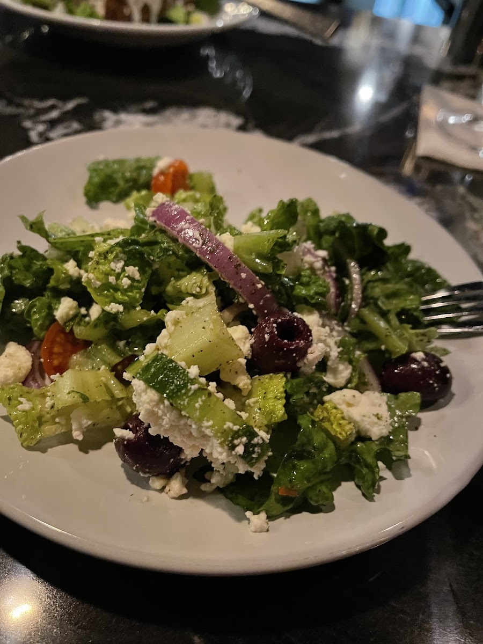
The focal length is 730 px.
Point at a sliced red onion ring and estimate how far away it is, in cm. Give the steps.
Position in the image: (215, 256)
Endpoints: (160, 205), (276, 312)
Apparent size = sqrt((276 - 160)^2 + (312 - 205)^2) = 158 px
True size: about 5.1 cm
Distance = focal length * true size / apparent size = 730 * 5.1 / 158 = 23.6 cm
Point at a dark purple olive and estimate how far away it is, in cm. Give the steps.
Position in the image: (417, 376)
Endpoints: (382, 371), (452, 380)
Apparent size = sqrt((452 - 382)^2 + (380 - 371)^2) = 71 px
True size: about 2.4 cm
Distance = focal length * true size / apparent size = 730 * 2.4 / 71 = 24.7 cm
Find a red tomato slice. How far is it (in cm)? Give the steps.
Position in the image: (59, 349)
Endpoints: (47, 374), (71, 329)
Apparent size = sqrt((71 - 47)^2 + (374 - 329)^2) = 51 px
True size: about 1.7 cm
Distance = focal length * true size / apparent size = 730 * 1.7 / 51 = 24.3 cm
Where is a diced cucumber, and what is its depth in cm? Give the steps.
Position in the image: (199, 404)
Endpoints: (136, 360), (264, 454)
Apparent size = sqrt((264 - 136)^2 + (454 - 360)^2) = 159 px
True size: about 4.4 cm
Distance = focal length * true size / apparent size = 730 * 4.4 / 159 = 20.2 cm
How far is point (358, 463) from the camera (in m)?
0.23
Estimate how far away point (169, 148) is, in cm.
33.1
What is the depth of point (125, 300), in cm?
23.3
